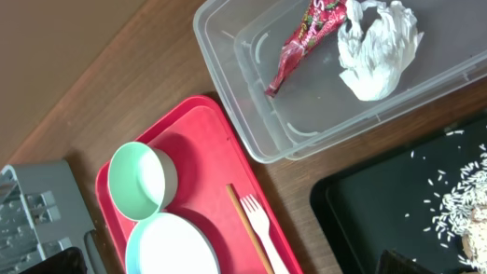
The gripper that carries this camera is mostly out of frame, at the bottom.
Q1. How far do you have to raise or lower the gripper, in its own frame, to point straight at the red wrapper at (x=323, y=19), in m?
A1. up: 0.067 m

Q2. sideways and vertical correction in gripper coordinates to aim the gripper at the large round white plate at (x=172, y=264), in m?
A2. left: 0.094 m; down: 0.289 m

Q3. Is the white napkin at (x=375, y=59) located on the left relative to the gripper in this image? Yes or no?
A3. no

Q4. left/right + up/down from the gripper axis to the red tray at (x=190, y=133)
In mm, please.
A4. left: 62 mm; down: 94 mm

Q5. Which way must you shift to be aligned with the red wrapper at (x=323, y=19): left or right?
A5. right

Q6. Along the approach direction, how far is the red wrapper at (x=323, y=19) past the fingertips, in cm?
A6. 30.3 cm

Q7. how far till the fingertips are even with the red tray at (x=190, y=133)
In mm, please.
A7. 355 mm

